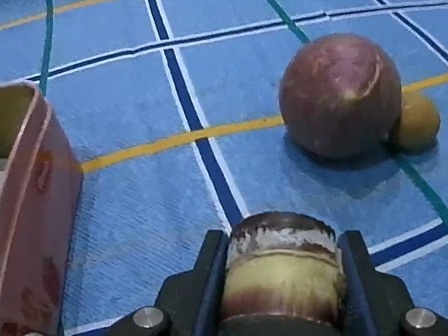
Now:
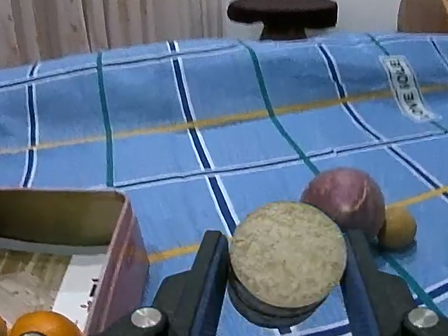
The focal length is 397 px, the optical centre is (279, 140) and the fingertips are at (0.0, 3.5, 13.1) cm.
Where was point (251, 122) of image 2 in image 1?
out of view
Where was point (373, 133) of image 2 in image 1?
out of view
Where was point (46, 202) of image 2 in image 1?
out of view
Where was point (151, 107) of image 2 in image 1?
out of view
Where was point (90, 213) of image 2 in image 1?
[13, 113]
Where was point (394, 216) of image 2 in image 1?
[411, 105]
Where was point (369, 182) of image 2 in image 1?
[382, 56]
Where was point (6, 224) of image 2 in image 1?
out of view
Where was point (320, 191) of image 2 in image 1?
[312, 67]
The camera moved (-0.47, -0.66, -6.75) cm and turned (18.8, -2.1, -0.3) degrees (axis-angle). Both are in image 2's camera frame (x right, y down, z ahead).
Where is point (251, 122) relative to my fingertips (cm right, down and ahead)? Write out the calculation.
In image 1: out of view, so can't triangulate
Depth ≈ 37.0 cm
Right of the camera = (x - centre x) * depth / focal length = (251 - 279) * 37.0 / 397 = -2.6 cm
Down from the camera = (y - centre y) * depth / focal length = (122 - 140) * 37.0 / 397 = -1.7 cm
From the fingertips = (right, down, depth) - fingertips = (-2.6, -1.7, 37.0) - (0.0, 3.5, 13.1) = (-2.6, -5.2, 23.9) cm
Is that point where the fingertips would close? no
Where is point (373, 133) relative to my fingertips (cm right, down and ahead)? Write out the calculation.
In image 1: out of view, so can't triangulate
Depth ≈ 36.0 cm
Right of the camera ≈ 8.7 cm
Down from the camera ≈ -0.7 cm
From the fingertips = (right, down, depth) - fingertips = (8.7, -0.7, 36.0) - (0.0, 3.5, 13.1) = (8.7, -4.2, 22.9) cm
Is that point where the fingertips would close? no
